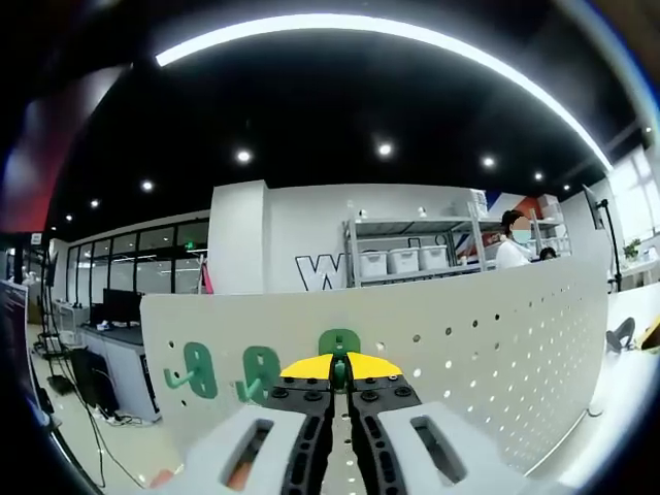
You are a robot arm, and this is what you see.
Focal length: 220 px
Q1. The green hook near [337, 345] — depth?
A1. 4.8 in

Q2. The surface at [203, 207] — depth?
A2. 119.5 in

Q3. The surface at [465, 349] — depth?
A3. 5.1 in

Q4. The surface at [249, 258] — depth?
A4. 89.9 in

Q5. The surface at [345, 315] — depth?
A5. 5.2 in

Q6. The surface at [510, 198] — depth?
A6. 120.4 in

